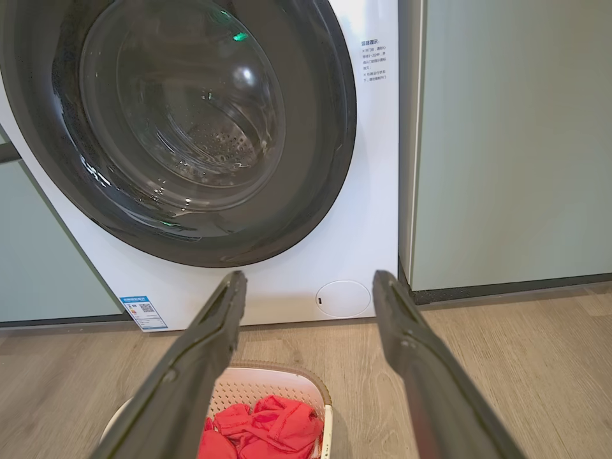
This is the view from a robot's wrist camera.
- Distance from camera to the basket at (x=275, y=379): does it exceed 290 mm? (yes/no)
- yes
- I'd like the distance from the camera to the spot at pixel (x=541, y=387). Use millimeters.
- 535 mm
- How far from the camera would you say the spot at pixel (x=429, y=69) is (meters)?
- 0.430 m
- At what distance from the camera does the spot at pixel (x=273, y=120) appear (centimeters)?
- 46.0 cm
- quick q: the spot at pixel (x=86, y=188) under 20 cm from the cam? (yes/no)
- no
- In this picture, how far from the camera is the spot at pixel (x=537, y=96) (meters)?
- 0.445 m
